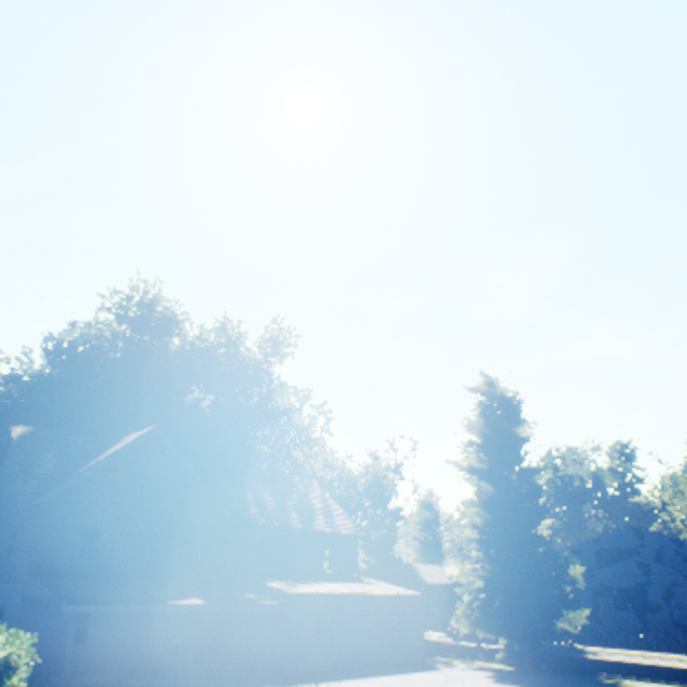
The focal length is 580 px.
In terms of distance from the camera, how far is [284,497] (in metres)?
36.7

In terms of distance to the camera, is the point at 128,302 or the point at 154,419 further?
the point at 128,302

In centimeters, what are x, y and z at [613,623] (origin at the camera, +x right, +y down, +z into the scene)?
(2120, 2257, 4633)

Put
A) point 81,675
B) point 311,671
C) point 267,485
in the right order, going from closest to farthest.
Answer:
point 81,675 → point 311,671 → point 267,485

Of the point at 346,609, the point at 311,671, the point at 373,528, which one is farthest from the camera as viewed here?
the point at 373,528

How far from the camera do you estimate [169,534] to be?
91.8ft

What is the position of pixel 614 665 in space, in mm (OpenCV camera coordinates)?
(12934, 15678, 27883)

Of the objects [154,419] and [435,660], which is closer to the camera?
[435,660]

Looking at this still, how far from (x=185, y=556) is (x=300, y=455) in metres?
17.8

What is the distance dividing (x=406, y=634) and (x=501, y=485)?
964cm

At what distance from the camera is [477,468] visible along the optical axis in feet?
108

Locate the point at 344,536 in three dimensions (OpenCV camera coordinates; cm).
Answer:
(-4, 1233, 3585)

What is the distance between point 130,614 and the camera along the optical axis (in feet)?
83.5

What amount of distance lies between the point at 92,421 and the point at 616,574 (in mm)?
42933

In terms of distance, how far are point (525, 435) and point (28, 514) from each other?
88.1 feet

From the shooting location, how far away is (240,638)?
27231 mm

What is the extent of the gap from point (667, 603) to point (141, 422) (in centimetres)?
4298

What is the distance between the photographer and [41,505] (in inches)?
951

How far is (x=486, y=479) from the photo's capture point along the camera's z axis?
33.2 m

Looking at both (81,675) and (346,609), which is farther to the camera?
(346,609)

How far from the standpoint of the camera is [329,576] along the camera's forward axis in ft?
109

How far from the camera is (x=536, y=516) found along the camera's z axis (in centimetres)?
3209

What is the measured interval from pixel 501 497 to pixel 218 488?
1594 cm
